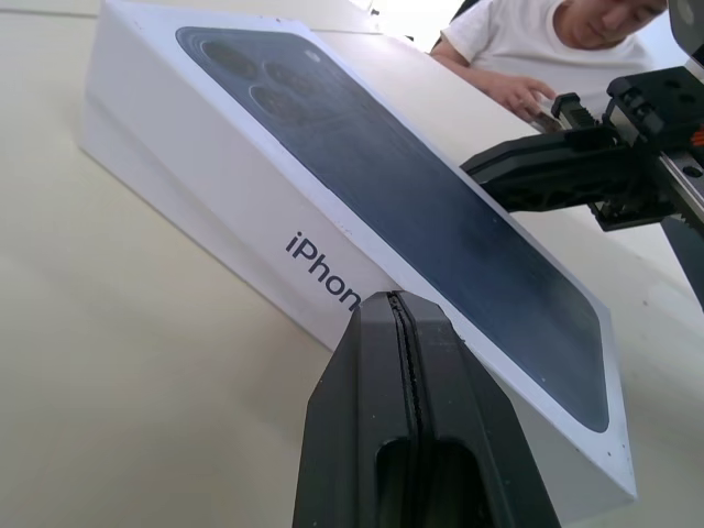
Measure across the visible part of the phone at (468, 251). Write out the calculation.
True size ≈ 16.1 cm
Edges: (228, 28), (604, 378)
Size in pixels = √((604 − 228)² + (378 − 28)²) = 514 px
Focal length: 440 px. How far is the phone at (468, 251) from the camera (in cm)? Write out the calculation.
Depth = focal length × true size ÷ size in pixels = 440 × 16.1 ÷ 514 = 13.8 cm
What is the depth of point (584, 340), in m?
0.147
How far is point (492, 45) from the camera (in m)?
0.922
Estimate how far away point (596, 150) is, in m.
0.171
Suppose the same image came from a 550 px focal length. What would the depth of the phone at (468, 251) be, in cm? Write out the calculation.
Depth = focal length × true size ÷ size in pixels = 550 × 16.1 ÷ 514 = 17.2 cm
